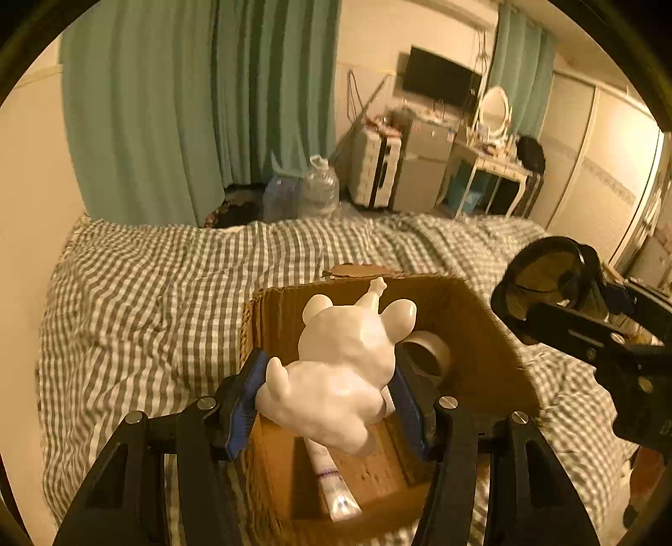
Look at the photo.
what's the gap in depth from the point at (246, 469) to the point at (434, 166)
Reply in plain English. Looks like 1.582 m.
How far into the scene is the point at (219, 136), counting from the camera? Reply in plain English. Around 1.645 m.
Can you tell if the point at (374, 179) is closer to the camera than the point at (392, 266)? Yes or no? No.
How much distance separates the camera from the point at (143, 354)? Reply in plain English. Looks like 0.271 m.
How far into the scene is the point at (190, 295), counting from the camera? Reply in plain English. About 0.384 m.
